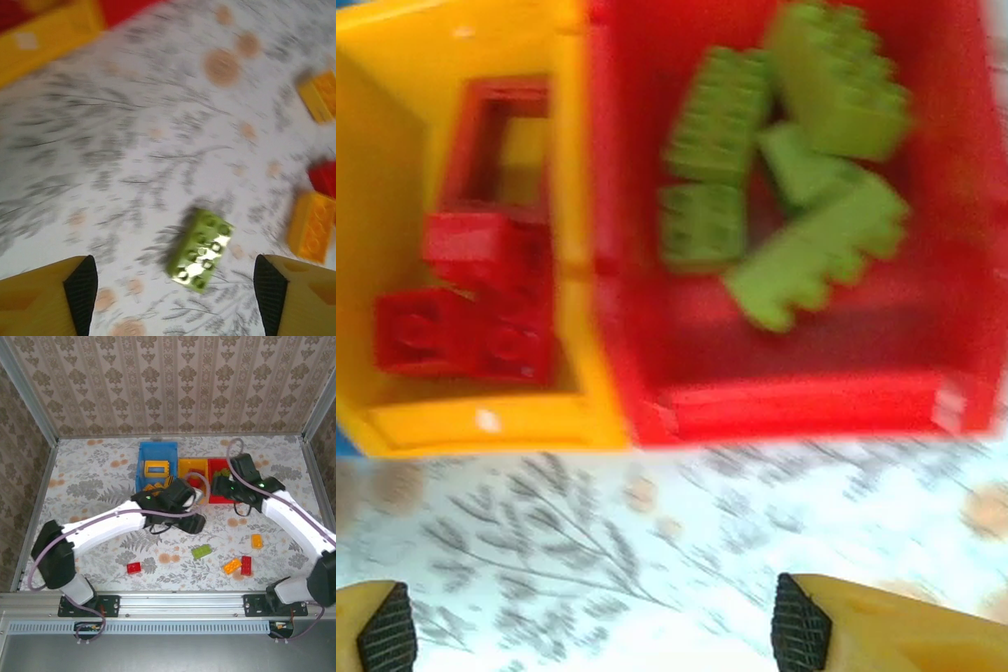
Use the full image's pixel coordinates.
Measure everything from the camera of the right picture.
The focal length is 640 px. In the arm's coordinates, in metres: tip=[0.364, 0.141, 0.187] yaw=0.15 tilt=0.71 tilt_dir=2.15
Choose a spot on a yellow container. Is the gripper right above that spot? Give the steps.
Yellow container: pixel (343, 200)
Where the gripper would land: (733, 533)
Gap right in the image ≈ -0.142 m
Gap up in the image ≈ 0.135 m
Image right, in the arm's axes = (cos(yaw), sin(yaw)) = (cos(0.15), sin(0.15)) = (0.989, 0.149)
Image up, in the arm's axes = (-sin(yaw), cos(yaw)) = (-0.149, 0.989)
Move = gap right × image right + gap up × image up = -0.142 × (0.989, 0.149) + 0.135 × (-0.149, 0.989) = (-0.161, 0.112) m
New position = tip + move = (0.364, 0.141) + (-0.161, 0.112) = (0.203, 0.253) m
Distance to move = √((-0.161)² + 0.112²) = 0.196 m
Lined up (within 0.02 m)? 0.196 ≥ 0.02, so no
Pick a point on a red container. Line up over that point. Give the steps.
Red container: pixel (810, 410)
Where the gripper would land: (733, 533)
Gap right in the image ≈ 0.033 m
Gap up in the image ≈ 0.043 m
Image right, in the arm's axes = (cos(yaw), sin(yaw)) = (cos(0.15), sin(0.15)) = (0.989, 0.149)
Image up, in the arm's axes = (-sin(yaw), cos(yaw)) = (-0.149, 0.989)
Move = gap right × image right + gap up × image up = 0.033 × (0.989, 0.149) + 0.043 × (-0.149, 0.989) = (0.026, 0.047) m
New position = tip + move = (0.364, 0.141) + (0.026, 0.047) = (0.390, 0.188) m
Distance to move = √(0.026² + 0.047²) = 0.054 m
Lined up before the move (within 0.02 m)? 0.054 ≥ 0.02, so no
